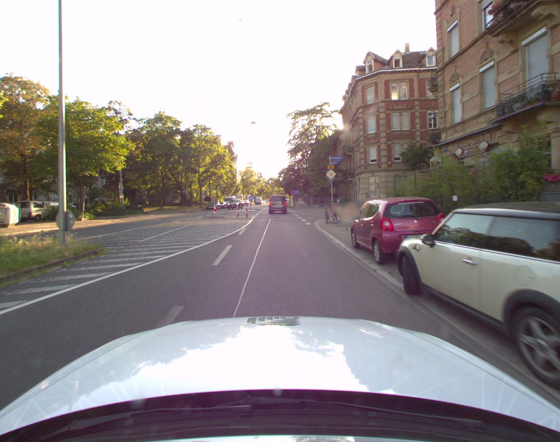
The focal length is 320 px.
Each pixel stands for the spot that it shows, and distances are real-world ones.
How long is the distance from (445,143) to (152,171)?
3656 cm

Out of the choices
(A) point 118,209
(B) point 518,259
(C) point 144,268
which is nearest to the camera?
(B) point 518,259

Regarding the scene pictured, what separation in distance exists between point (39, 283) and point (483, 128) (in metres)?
17.9

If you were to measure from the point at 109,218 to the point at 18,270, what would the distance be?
29008 millimetres

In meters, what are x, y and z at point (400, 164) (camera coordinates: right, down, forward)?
(13.52, -6.37, 36.16)

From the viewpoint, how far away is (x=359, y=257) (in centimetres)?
820

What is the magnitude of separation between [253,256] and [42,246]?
563 cm

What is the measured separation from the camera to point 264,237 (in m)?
12.2

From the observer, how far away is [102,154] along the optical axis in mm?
28755

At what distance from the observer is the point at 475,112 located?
53.6 ft

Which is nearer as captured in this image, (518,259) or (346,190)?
(518,259)

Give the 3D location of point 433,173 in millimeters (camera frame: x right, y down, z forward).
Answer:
(7018, -2183, 14813)

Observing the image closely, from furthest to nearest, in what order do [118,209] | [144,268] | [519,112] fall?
[118,209], [519,112], [144,268]

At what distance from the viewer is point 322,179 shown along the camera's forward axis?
167 feet

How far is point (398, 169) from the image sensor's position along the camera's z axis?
1421 inches

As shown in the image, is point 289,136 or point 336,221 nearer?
point 336,221

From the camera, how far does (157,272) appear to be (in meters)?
6.59

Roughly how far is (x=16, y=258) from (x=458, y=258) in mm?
8018

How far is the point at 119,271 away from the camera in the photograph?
21.8ft

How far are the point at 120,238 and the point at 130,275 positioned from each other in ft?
22.3

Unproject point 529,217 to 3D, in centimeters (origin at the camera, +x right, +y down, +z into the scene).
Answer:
(231, -4, 307)

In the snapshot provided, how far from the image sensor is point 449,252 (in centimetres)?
399

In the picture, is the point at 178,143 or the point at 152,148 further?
the point at 152,148
